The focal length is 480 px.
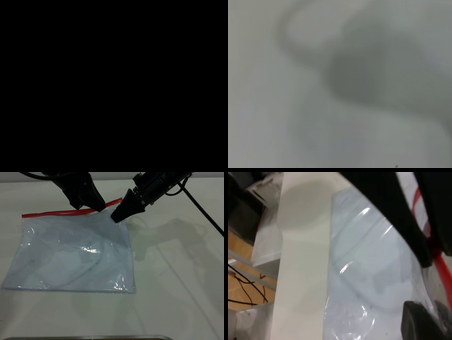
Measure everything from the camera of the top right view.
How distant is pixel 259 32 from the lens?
0.290 metres

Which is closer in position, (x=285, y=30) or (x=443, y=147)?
(x=443, y=147)

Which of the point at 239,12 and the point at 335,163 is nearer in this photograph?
the point at 335,163

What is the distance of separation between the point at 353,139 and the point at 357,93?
2.6 centimetres

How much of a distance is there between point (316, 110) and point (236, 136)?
45mm

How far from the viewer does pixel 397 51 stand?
278mm

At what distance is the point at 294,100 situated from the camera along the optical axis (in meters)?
0.275

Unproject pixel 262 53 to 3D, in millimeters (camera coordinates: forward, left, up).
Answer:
(286, 44, 18)

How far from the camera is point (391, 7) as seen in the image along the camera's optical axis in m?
0.288

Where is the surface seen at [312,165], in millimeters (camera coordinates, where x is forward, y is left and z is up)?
(261, 15, -44)

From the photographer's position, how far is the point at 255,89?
279 mm

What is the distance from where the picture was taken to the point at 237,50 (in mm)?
288

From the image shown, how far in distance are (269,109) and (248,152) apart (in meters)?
0.026

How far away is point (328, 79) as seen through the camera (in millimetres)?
277

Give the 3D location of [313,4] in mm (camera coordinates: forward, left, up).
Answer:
(293, 16, 47)

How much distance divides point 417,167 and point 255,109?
0.315ft

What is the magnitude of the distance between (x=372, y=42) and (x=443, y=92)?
0.167 feet

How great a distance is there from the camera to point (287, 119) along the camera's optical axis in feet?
0.890

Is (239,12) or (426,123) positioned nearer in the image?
(426,123)

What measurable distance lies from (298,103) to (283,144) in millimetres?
25

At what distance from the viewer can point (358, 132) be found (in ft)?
0.868
